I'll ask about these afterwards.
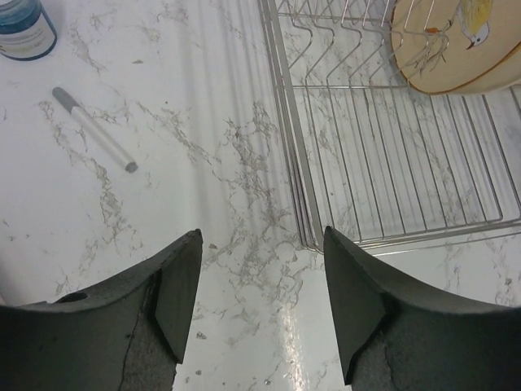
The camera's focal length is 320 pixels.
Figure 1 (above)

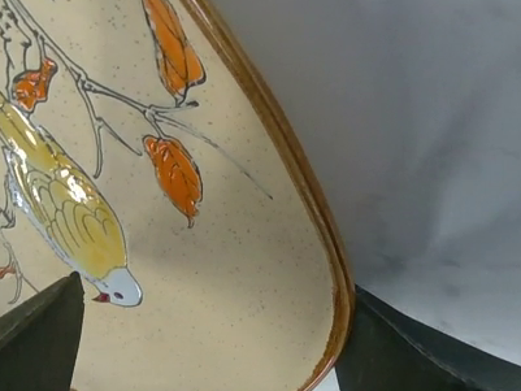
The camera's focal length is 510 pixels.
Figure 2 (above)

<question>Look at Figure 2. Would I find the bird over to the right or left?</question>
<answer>left</answer>
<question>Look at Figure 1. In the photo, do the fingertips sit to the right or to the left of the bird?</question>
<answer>left</answer>
